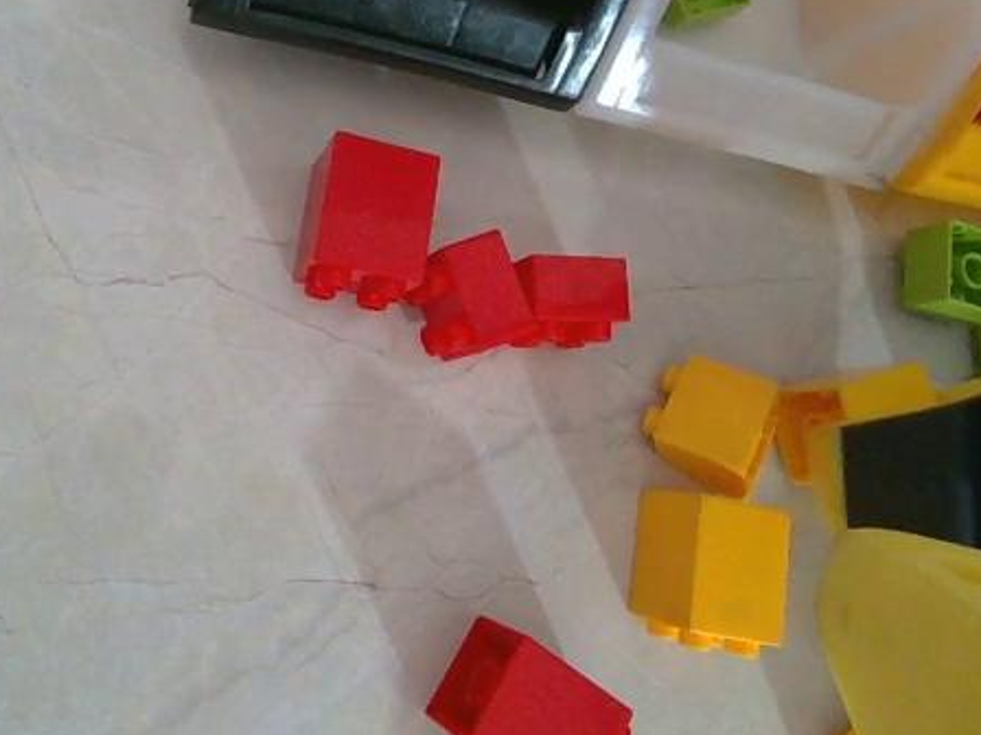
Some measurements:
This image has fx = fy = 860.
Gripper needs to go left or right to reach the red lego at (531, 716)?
That's right.
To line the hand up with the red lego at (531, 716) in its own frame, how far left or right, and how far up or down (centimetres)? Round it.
Move the gripper 4 centimetres right and 13 centimetres down.
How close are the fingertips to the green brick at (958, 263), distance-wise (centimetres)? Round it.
The gap is 30 centimetres.
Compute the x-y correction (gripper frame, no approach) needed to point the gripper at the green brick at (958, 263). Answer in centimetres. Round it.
It's 21 centimetres right and 7 centimetres down.
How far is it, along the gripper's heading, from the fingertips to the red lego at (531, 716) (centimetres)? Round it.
Close to 8 centimetres.
